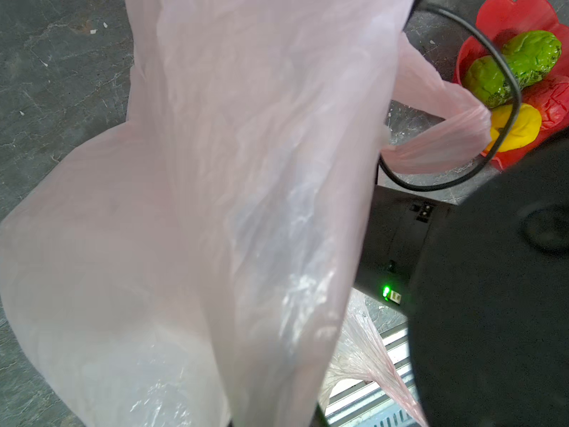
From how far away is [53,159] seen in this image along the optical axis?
0.25 metres

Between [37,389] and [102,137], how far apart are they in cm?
25.6

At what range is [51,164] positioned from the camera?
24.6 centimetres

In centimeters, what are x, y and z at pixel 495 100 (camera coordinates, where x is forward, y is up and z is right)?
(33.1, 14.7, 29.3)

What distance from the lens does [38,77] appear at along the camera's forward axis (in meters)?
0.24

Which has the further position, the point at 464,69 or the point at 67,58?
the point at 464,69

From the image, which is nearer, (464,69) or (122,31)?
(122,31)

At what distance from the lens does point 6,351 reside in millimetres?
245

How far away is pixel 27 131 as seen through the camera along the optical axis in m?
0.24

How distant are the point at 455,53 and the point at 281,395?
0.49 m

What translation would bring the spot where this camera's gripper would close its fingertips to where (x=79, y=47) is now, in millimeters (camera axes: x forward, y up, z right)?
(151, 216, -221)

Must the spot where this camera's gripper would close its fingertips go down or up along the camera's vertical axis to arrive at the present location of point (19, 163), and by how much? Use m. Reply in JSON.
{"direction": "up", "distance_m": 0.095}

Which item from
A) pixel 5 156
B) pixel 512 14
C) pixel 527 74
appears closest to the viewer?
pixel 5 156

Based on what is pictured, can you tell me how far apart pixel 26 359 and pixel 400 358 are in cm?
45.5

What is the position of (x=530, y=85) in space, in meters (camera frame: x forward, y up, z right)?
(0.359, 0.180, 0.370)

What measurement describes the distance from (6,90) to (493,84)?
1.891 feet

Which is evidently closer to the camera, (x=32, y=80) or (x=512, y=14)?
(x=32, y=80)

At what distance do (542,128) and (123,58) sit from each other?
1.944 ft

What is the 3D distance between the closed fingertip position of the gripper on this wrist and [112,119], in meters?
0.29

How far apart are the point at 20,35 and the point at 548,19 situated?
0.69 m

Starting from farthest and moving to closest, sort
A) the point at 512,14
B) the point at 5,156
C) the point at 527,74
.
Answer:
the point at 512,14 > the point at 527,74 > the point at 5,156

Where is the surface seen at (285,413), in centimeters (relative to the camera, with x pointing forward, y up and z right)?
(6.3, -4.7, 0.0)

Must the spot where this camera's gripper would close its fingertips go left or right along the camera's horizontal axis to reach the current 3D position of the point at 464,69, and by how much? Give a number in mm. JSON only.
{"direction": "right", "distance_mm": 274}

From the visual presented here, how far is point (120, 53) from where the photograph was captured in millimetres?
257

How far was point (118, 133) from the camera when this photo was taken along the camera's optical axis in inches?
10.26

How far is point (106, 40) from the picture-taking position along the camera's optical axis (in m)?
0.25

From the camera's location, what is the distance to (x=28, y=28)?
236 mm
